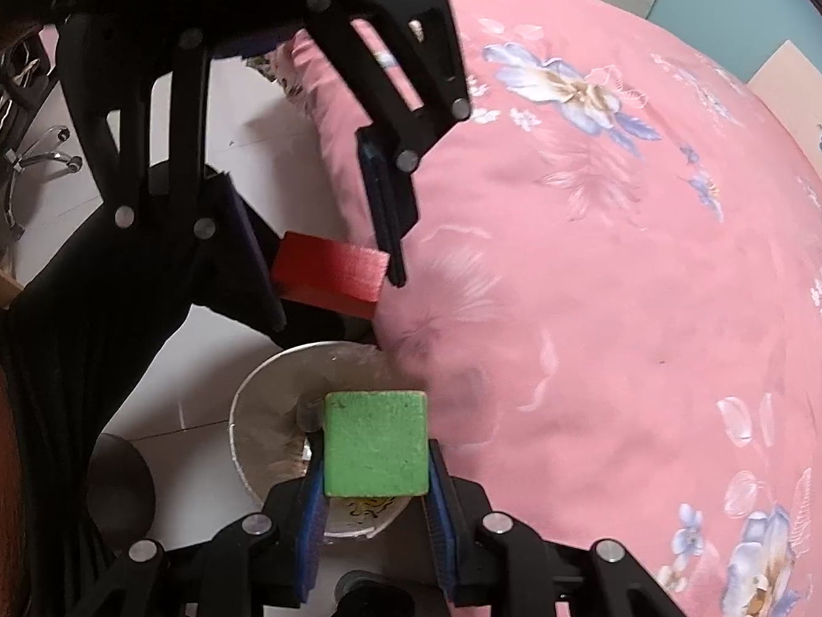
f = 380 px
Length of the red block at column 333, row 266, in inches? 1.5
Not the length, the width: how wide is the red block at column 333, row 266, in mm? 25
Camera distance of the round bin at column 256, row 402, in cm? 50.1
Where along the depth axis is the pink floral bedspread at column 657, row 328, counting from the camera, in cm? 22.8
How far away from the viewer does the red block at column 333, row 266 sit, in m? 0.128
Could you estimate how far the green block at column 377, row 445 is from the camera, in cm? 10.2
